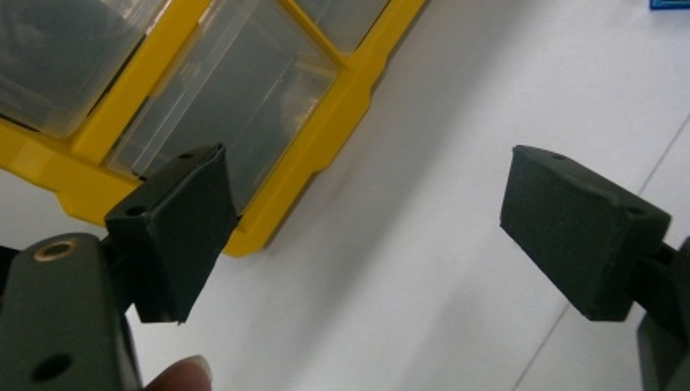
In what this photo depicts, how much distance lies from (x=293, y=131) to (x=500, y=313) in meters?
0.15

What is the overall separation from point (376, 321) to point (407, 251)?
0.117 feet

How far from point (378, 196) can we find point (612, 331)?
0.12m

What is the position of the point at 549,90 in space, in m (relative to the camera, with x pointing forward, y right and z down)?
(0.161, 0.094, -0.048)

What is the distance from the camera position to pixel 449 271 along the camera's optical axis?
0.15 m

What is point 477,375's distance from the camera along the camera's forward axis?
130 mm

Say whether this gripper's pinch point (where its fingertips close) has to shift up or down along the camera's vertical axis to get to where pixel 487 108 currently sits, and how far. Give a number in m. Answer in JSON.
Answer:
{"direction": "up", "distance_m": 0.039}

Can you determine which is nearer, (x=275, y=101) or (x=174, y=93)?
(x=174, y=93)

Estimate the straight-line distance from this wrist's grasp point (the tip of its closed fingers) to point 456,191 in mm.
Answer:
77

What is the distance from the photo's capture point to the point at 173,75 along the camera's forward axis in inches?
6.47

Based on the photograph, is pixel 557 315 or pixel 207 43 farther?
pixel 207 43

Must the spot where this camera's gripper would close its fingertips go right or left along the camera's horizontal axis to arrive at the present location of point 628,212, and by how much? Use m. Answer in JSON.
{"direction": "right", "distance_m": 0.049}

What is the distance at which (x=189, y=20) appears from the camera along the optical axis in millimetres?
159

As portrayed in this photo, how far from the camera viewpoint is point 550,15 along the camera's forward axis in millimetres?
178

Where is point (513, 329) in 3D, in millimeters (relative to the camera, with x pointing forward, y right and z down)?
(130, 62, 49)

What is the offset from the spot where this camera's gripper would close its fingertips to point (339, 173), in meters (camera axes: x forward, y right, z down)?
(0.115, -0.008, -0.009)

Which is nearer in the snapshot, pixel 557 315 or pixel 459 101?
pixel 557 315

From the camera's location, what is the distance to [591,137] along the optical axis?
0.465ft

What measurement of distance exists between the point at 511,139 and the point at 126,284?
0.16m

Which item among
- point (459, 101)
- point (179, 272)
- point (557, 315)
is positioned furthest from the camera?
point (459, 101)

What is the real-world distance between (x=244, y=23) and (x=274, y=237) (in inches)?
5.03

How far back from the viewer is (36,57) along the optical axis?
14.3 cm

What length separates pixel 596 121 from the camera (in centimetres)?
14.3

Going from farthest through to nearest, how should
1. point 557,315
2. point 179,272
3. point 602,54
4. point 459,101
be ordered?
1. point 459,101
2. point 602,54
3. point 557,315
4. point 179,272

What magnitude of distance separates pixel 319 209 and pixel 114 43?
0.13 meters

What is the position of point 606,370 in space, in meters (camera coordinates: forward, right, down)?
(0.110, 0.082, 0.055)

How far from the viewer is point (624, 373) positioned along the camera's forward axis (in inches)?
4.22
